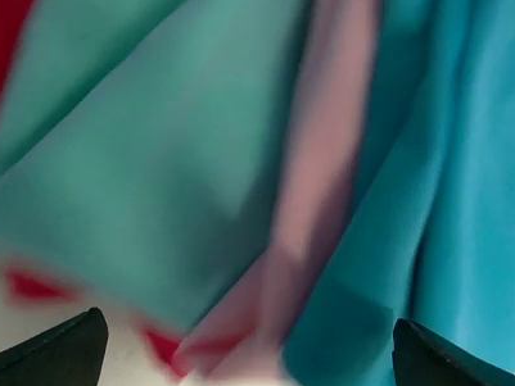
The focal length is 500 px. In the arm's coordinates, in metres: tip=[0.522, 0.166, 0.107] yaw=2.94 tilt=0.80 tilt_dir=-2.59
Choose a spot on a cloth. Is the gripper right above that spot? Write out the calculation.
Cloth: pixel (248, 323)
Going straight down, the gripper lands at: (189, 288)
Error right in the picture ≈ 0.012 m
Error up in the picture ≈ -0.011 m
Picture right, in the arm's axes = (cos(yaw), sin(yaw)) = (cos(2.94), sin(2.94)) = (-0.980, 0.200)
Picture up, in the arm's axes = (-sin(yaw), cos(yaw)) = (-0.200, -0.980)
Move = error right × picture right + error up × picture up = 0.012 × (-0.980, 0.200) + (-0.011) × (-0.200, -0.980) = (-0.010, 0.013) m
Target = tip + move = (0.522, 0.166) + (-0.010, 0.013) = (0.512, 0.179) m
Distance to move = √((-0.010)² + 0.013²) = 0.016 m
Lined up (within 0.02 m)? 0.016 < 0.02, so yes
